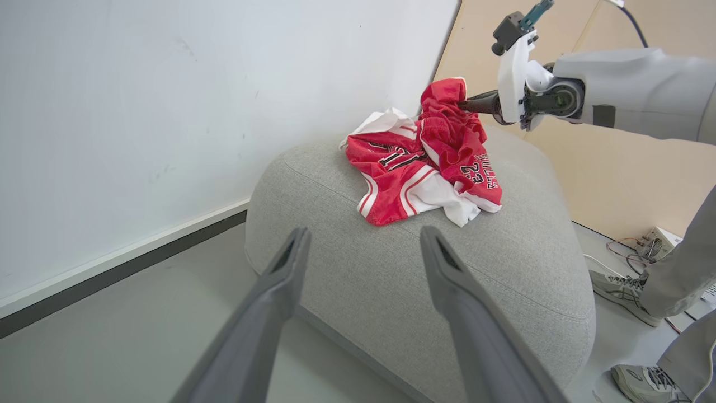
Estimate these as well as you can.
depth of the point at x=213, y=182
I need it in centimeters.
63.1 centimeters.
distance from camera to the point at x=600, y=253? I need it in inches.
48.5 inches.
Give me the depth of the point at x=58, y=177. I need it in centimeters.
37.5 centimeters.
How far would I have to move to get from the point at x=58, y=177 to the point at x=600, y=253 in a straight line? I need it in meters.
1.800 meters.
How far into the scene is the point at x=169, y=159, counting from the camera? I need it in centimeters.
51.4 centimeters.
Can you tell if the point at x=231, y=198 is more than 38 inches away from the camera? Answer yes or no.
No.
